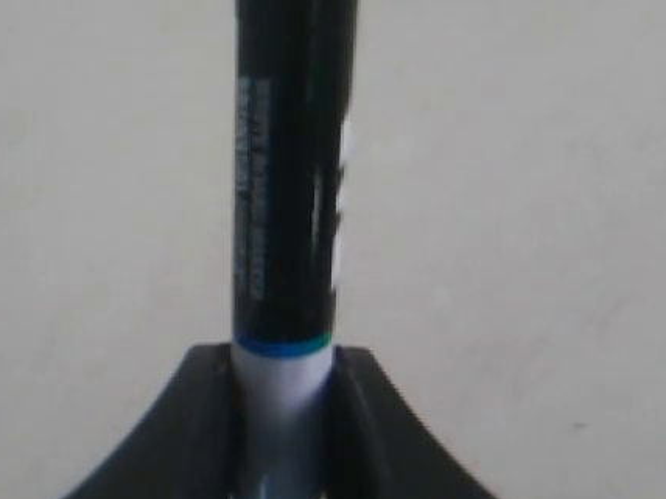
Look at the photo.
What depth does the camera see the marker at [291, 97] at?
around 8.4 centimeters
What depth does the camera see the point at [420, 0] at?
around 24.5 centimeters
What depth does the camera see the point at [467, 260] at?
around 24.3 centimeters
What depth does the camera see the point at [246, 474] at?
around 10.5 centimeters
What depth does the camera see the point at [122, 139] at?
around 24.9 centimeters
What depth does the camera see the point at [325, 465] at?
around 10.9 centimeters
